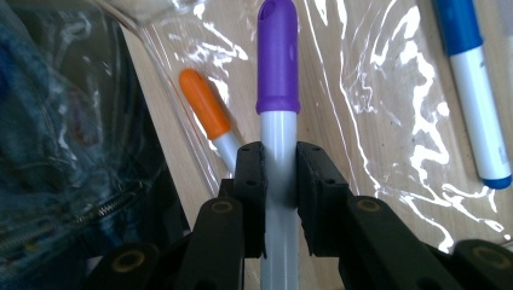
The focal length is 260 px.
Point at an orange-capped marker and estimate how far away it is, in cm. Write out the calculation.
Location: (205, 111)
Edges: (202, 124), (224, 112)
Apparent size = sqrt((224 - 202)^2 + (124 - 112)^2) = 25 px
True size: about 1.6 cm
Distance from the camera = focal length * true size / apparent size = 260 * 1.6 / 25 = 16.6 cm
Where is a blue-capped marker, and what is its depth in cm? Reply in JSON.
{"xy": [474, 91], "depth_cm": 15.2}
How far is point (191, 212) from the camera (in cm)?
19.3
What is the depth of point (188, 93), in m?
0.165
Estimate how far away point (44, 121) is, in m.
0.212
